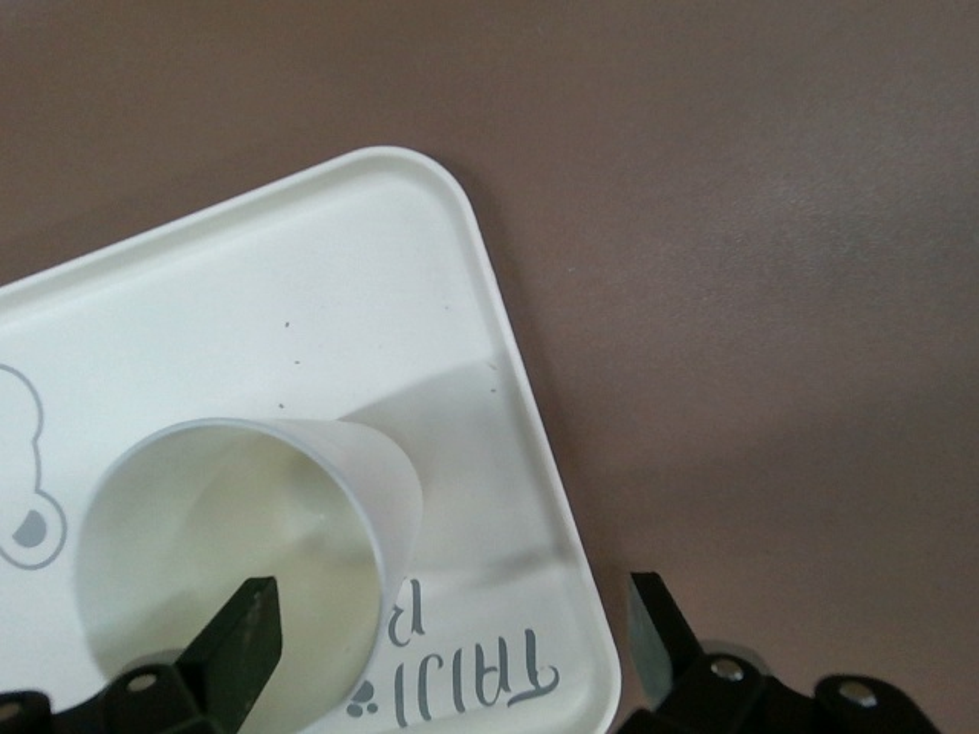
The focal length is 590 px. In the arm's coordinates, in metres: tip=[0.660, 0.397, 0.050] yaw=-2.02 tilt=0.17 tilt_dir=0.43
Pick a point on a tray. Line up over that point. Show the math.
Tray: at (328, 294)
Going straight down, the gripper lands at: (479, 536)
Error right in the image ≈ -0.053 m
Error up in the image ≈ 0.088 m
Image right, in the arm's axes = (cos(yaw), sin(yaw)) = (cos(-2.02), sin(-2.02)) = (-0.434, -0.901)
Image up, in the arm's axes = (-sin(yaw), cos(yaw)) = (0.901, -0.434)
Move = error right × image right + error up × image up = -0.053 × (-0.434, -0.901) + 0.088 × (0.901, -0.434) = (0.102, 0.010) m
Goal = tip + move = (0.660, 0.397) + (0.102, 0.010) = (0.762, 0.407) m
Distance to move = √(0.102² + 0.010²) = 0.102 m
Lined up before moving (within 0.02 m)? 0.102 ≥ 0.02, so no
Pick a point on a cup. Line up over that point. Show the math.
Cup: at (216, 503)
Going straight down, the gripper lands at: (479, 536)
Error right in the image ≈ -0.081 m
Error up in the image ≈ 0.018 m
Image right, in the arm's axes = (cos(yaw), sin(yaw)) = (cos(-2.02), sin(-2.02)) = (-0.434, -0.901)
Image up, in the arm's axes = (-sin(yaw), cos(yaw)) = (0.901, -0.434)
Move = error right × image right + error up × image up = -0.081 × (-0.434, -0.901) + 0.018 × (0.901, -0.434) = (0.051, 0.065) m
Goal = tip + move = (0.660, 0.397) + (0.051, 0.065) = (0.711, 0.462) m
Distance to move = √(0.051² + 0.065²) = 0.083 m
Lined up before moving (within 0.02 m)? 0.083 ≥ 0.02, so no
